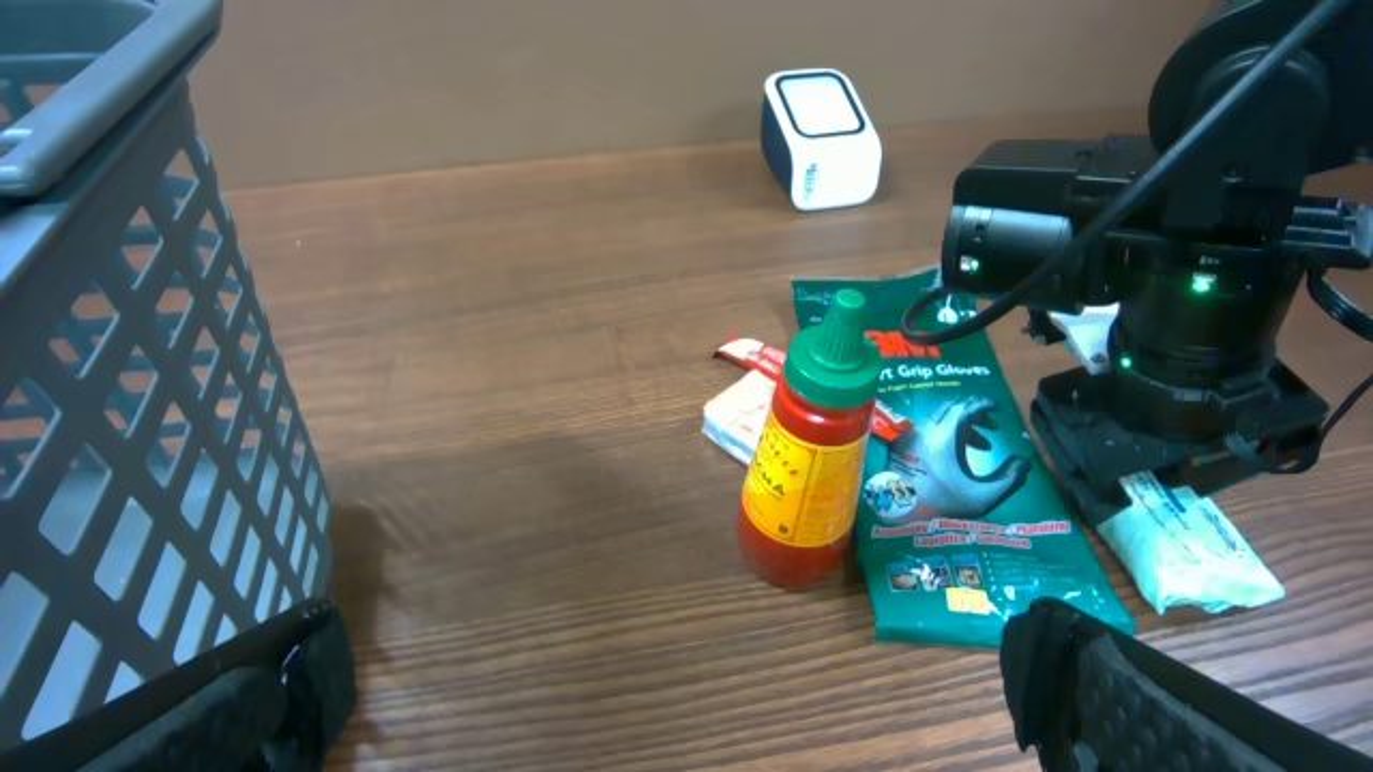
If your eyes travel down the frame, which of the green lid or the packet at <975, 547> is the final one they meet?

the packet

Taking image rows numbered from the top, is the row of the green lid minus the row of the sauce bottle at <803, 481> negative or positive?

negative

